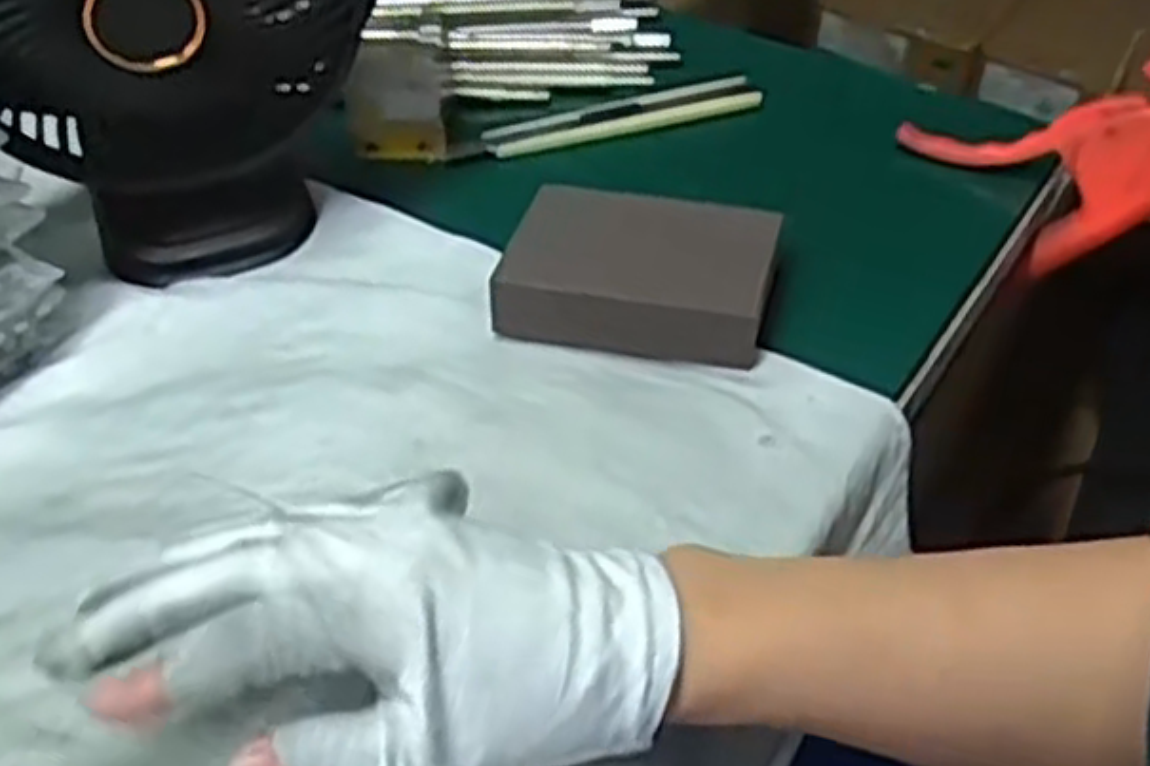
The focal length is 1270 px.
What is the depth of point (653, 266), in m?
0.474
